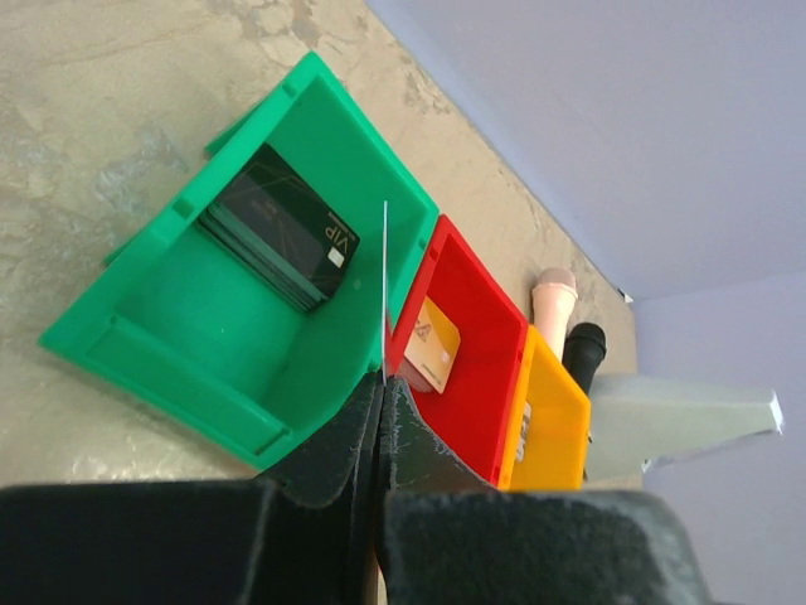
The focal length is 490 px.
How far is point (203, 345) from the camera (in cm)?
26.1
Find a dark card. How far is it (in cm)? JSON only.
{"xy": [277, 227], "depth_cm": 28.1}
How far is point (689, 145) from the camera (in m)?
0.559
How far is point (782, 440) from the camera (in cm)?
65.4
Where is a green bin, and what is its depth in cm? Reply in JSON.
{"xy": [190, 315], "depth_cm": 25.8}
